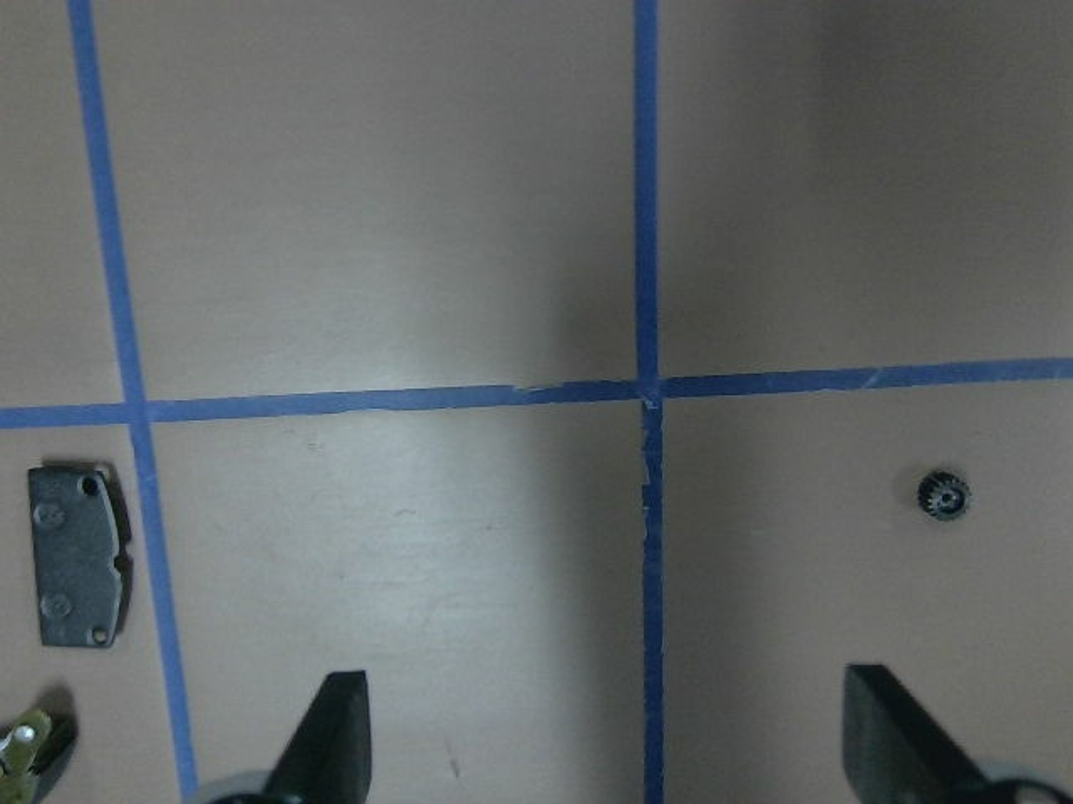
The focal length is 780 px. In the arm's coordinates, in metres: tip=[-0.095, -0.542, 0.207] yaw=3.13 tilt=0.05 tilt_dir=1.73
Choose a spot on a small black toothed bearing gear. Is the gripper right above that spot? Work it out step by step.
Small black toothed bearing gear: at (944, 494)
Where the gripper would land: (566, 454)
Gap right in the image ≈ 0.179 m
Gap up in the image ≈ -0.024 m
Image right, in the arm's axes = (cos(yaw), sin(yaw)) = (cos(3.13), sin(3.13)) = (-1.000, 0.012)
Image up, in the arm's axes = (-sin(yaw), cos(yaw)) = (-0.012, -1.000)
Move = gap right × image right + gap up × image up = 0.179 × (-1.000, 0.012) + (-0.024) × (-0.012, -1.000) = (-0.179, 0.026) m
Goal = tip + move = (-0.095, -0.542) + (-0.179, 0.026) = (-0.274, -0.516) m
Length of the move = √((-0.179)² + 0.026²) = 0.181 m
Lined up (within 0.02 m)? 0.181 ≥ 0.02, so no
